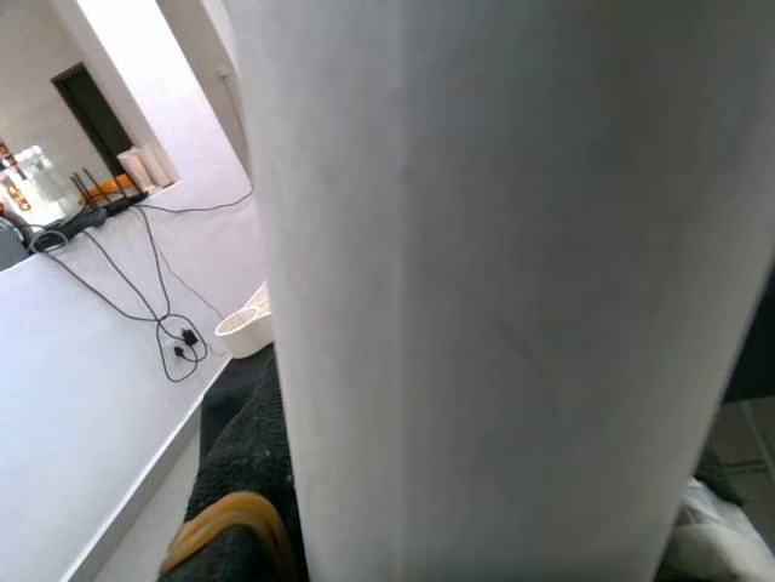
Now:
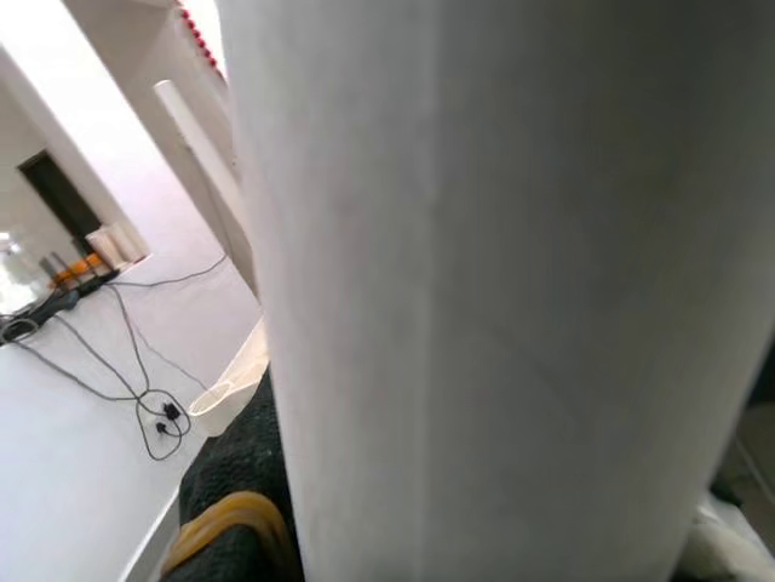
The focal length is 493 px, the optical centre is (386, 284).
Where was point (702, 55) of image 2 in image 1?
out of view
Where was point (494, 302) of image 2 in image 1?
out of view
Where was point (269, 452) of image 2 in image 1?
on the gripper
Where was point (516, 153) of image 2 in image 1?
out of view
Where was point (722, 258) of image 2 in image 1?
out of view
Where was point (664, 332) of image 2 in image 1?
out of view
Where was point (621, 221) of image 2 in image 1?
out of view
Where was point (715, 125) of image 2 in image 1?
out of view
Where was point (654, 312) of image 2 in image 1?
out of view
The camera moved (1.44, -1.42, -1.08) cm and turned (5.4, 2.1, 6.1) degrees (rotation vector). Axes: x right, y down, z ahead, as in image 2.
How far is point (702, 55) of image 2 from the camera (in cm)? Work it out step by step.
In image 1: out of view, so can't triangulate
Depth by eye ~ 3.7 cm
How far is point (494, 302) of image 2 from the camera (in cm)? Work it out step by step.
In image 1: out of view, so can't triangulate
Depth by eye ~ 4.5 cm
